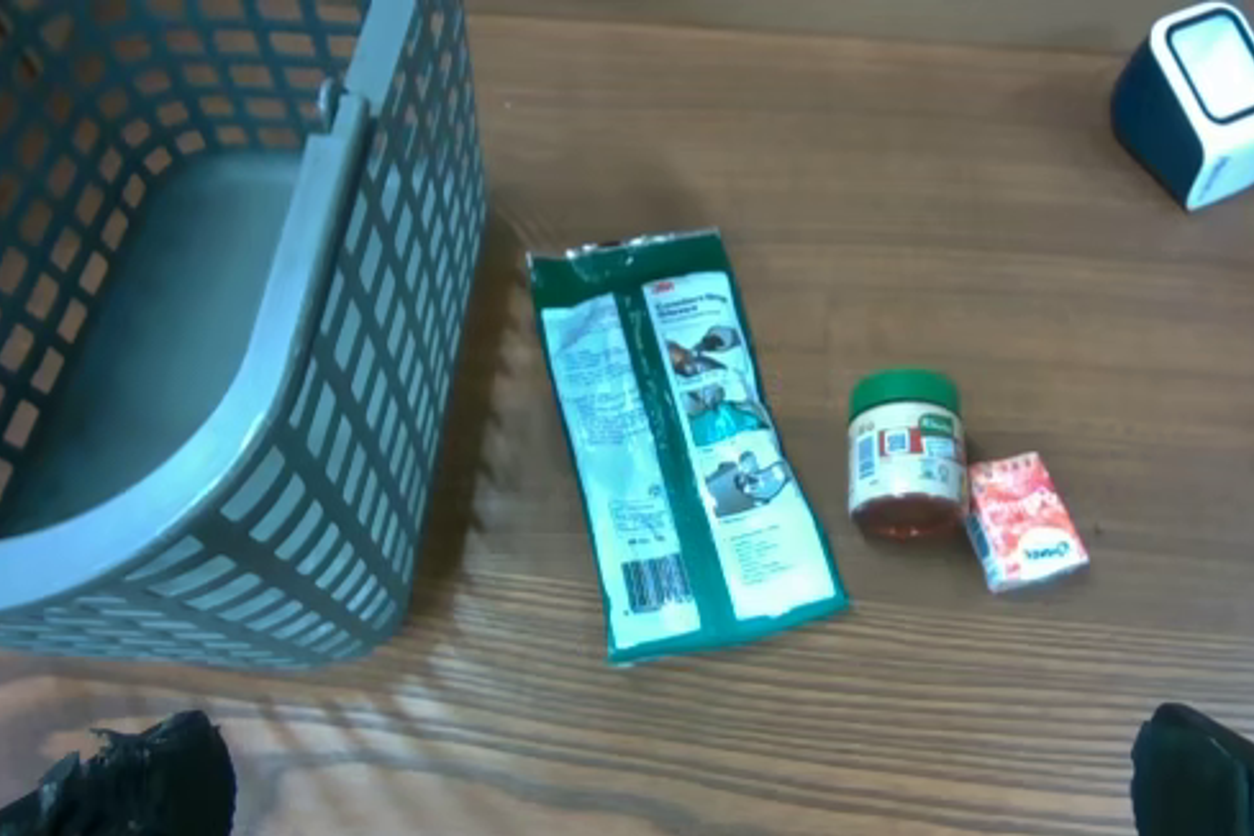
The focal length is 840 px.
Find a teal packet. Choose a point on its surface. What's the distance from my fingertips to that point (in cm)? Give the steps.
Where the fingertips would meet: pixel (694, 757), depth ≈ 9.5 cm
Teal packet: pixel (709, 539), depth ≈ 48.6 cm
Forward = object depth − fingertip depth = 48.6 − 9.5 = 39.1 cm
Right of the fingertips ≈ 0.5 cm
Down from the fingertips ≈ 1.1 cm
Total distance = √(forward² + right² + down²) = √(39.1² + 0.5² + 1.1²) = 39.1 cm
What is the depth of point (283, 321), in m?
0.22
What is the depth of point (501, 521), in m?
0.51
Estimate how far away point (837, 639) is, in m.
0.48
